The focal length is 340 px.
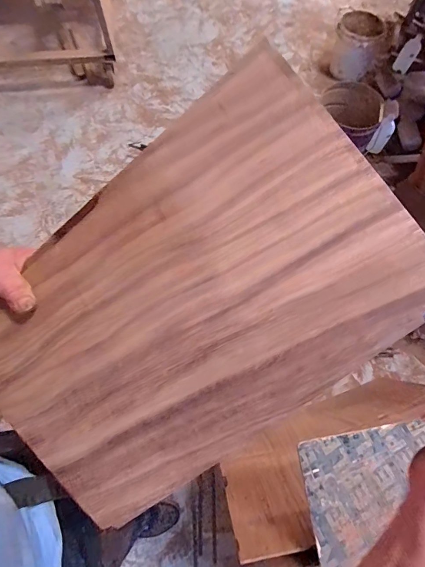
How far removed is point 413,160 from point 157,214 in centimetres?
159.7

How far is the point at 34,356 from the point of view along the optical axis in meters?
0.382

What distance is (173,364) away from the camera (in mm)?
350

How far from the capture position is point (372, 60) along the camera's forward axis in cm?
195.5

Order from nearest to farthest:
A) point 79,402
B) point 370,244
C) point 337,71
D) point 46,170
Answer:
point 370,244, point 79,402, point 46,170, point 337,71

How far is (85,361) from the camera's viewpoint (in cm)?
37.0

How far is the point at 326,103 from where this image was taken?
154.6 cm

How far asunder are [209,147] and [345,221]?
0.477ft

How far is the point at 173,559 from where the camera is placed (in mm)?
1079

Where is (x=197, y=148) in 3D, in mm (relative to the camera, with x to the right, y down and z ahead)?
(-12, -129, 323)

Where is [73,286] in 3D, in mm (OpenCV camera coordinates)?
(-143, 2, 365)

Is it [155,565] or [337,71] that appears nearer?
[155,565]

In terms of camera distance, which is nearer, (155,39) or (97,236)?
(97,236)

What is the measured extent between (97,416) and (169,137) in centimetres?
29.9

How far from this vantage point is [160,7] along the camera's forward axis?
2.225 meters

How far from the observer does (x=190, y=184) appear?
0.329 meters

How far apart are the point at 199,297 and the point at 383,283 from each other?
0.173 meters

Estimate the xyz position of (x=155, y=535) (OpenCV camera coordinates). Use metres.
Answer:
(-0.172, 0.791, 1.092)

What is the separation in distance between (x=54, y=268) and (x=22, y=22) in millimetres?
2129

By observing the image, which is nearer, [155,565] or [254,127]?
[254,127]

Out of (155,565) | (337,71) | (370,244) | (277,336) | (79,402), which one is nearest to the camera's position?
(370,244)

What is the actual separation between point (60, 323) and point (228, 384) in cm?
18.8

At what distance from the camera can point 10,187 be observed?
152.4 cm
